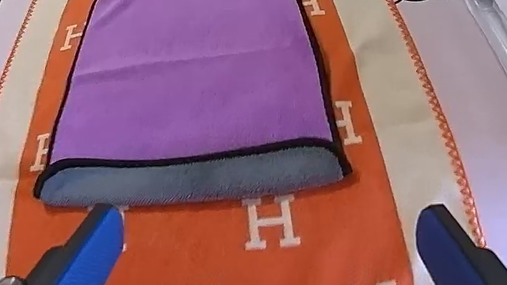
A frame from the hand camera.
Q: what depth is the grey underside at
(Unit: centimetres) Answer in JSON.
A: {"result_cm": 31.5}
Q: Would a 8 cm slot accommodate the grey underside widthwise? Answer in JSON.
A: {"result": true}
